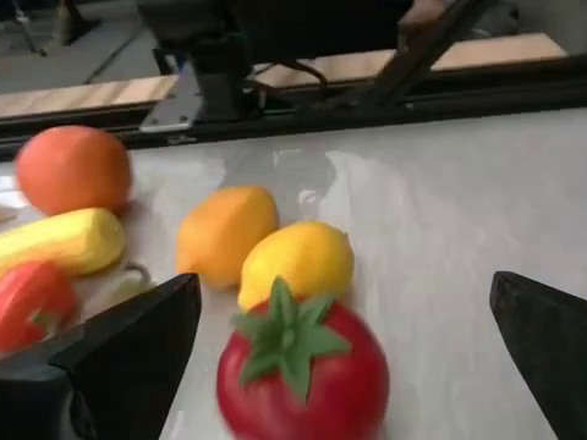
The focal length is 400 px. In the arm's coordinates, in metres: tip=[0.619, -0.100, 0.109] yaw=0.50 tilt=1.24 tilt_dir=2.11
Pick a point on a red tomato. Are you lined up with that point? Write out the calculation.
Red tomato: pixel (303, 368)
Going straight down, the gripper lands at: (352, 367)
Error right in the picture ≈ -0.016 m
Error up in the picture ≈ 0.000 m
Picture right, in the arm's axes = (cos(yaw), sin(yaw)) = (cos(0.50), sin(0.50)) = (0.878, 0.479)
Picture up, in the arm's axes = (-sin(yaw), cos(yaw)) = (-0.479, 0.878)
Move = error right · picture right + error up · picture up = -0.016 · (0.878, 0.479) + 0.000 · (-0.479, 0.878) = (-0.014, -0.008) m
Target = tip + move = (0.619, -0.100) + (-0.014, -0.008) = (0.605, -0.108) m
Length of the move = √((-0.014)² + (-0.008)²) = 0.016 m
Lined up (within 0.02 m)? 0.016 < 0.02, so yes
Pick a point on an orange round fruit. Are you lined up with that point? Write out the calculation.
Orange round fruit: pixel (75, 169)
Going straight down, the gripper lands at: (352, 367)
Error right in the picture ≈ -0.174 m
Error up in the picture ≈ 0.158 m
Picture right, in the arm's axes = (cos(yaw), sin(yaw)) = (cos(0.50), sin(0.50)) = (0.878, 0.479)
Picture up, in the arm's axes = (-sin(yaw), cos(yaw)) = (-0.479, 0.878)
Move = error right · picture right + error up · picture up = -0.174 · (0.878, 0.479) + 0.158 · (-0.479, 0.878) = (-0.228, 0.055) m
Target = tip + move = (0.619, -0.100) + (-0.228, 0.055) = (0.391, -0.045) m
Length of the move = √((-0.228)² + 0.055²) = 0.235 m
Lined up (within 0.02 m)? 0.235 ≥ 0.02, so no
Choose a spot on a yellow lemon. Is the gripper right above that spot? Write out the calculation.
Yellow lemon: pixel (296, 259)
Going straight down, the gripper lands at: (352, 367)
Error right in the picture ≈ -0.022 m
Error up in the picture ≈ 0.064 m
Picture right, in the arm's axes = (cos(yaw), sin(yaw)) = (cos(0.50), sin(0.50)) = (0.878, 0.479)
Picture up, in the arm's axes = (-sin(yaw), cos(yaw)) = (-0.479, 0.878)
Move = error right · picture right + error up · picture up = -0.022 · (0.878, 0.479) + 0.064 · (-0.479, 0.878) = (-0.050, 0.046) m
Target = tip + move = (0.619, -0.100) + (-0.050, 0.046) = (0.569, -0.054) m
Length of the move = √((-0.050)² + 0.046²) = 0.068 m
Lined up (within 0.02 m)? 0.068 ≥ 0.02, so no
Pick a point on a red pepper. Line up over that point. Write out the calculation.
Red pepper: pixel (6, 311)
Going straight down, the gripper lands at: (352, 367)
Error right in the picture ≈ -0.175 m
Error up in the picture ≈ 0.057 m
Picture right, in the arm's axes = (cos(yaw), sin(yaw)) = (cos(0.50), sin(0.50)) = (0.878, 0.479)
Picture up, in the arm's axes = (-sin(yaw), cos(yaw)) = (-0.479, 0.878)
Move = error right · picture right + error up · picture up = -0.175 · (0.878, 0.479) + 0.057 · (-0.479, 0.878) = (-0.181, -0.034) m
Target = tip + move = (0.619, -0.100) + (-0.181, -0.034) = (0.438, -0.134) m
Length of the move = √((-0.181)² + (-0.034)²) = 0.184 m
Lined up before moving (within 0.02 m)? 0.184 ≥ 0.02, so no
